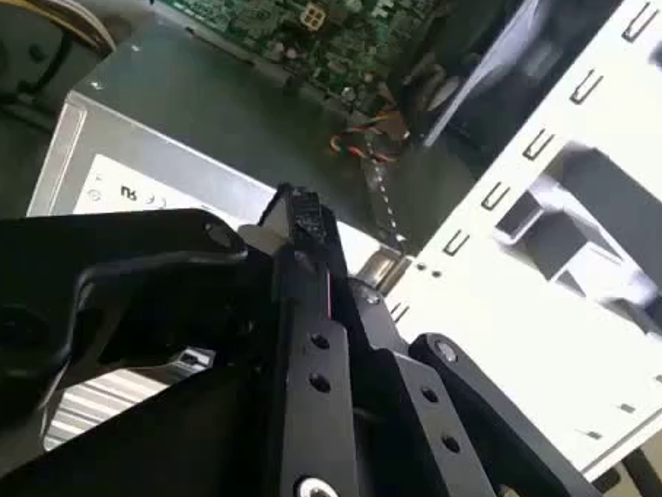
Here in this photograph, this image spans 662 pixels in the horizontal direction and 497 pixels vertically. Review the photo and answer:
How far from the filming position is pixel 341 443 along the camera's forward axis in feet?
0.241

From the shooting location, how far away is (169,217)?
105 millimetres

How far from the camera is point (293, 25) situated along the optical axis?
1.053 feet

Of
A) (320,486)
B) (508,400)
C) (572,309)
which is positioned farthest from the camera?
(572,309)

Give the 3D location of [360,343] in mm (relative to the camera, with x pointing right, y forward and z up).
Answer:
(5, 108, -18)

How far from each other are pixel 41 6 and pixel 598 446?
57.1cm

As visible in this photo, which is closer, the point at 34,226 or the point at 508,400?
the point at 34,226

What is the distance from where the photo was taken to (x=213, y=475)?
68 millimetres

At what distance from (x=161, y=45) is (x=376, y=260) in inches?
6.04

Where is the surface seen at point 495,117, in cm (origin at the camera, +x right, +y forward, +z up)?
(5.7, 20.8, 4.6)

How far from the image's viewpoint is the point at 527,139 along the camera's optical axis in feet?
0.645

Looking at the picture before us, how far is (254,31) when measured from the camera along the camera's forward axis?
12.71 inches

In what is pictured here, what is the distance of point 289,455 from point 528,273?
401 millimetres

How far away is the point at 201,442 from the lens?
0.236 feet

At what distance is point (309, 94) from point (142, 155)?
0.531 ft

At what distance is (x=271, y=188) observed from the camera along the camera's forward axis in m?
0.217

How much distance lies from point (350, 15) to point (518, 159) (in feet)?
0.544

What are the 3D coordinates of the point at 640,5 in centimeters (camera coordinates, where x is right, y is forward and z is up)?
(9.0, 17.6, 7.1)

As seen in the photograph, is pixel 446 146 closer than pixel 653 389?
Yes

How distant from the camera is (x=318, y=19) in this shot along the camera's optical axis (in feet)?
1.040

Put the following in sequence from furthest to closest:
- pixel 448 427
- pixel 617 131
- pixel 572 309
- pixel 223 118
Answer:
pixel 572 309
pixel 617 131
pixel 223 118
pixel 448 427

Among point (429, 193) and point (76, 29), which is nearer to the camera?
point (429, 193)
